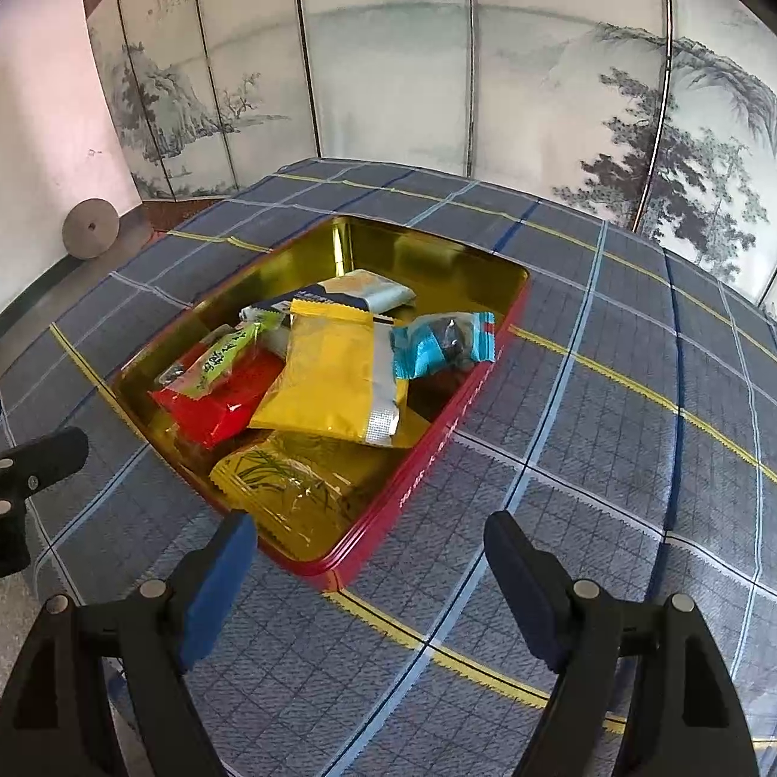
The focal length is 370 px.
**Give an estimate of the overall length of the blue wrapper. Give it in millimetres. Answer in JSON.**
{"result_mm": 55}

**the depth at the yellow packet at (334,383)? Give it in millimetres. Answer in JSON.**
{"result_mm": 160}

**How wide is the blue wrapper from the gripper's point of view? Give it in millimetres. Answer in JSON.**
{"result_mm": 29}

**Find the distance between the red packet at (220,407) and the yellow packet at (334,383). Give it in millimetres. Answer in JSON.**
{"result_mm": 60}

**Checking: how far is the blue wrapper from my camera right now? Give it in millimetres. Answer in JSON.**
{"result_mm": 179}

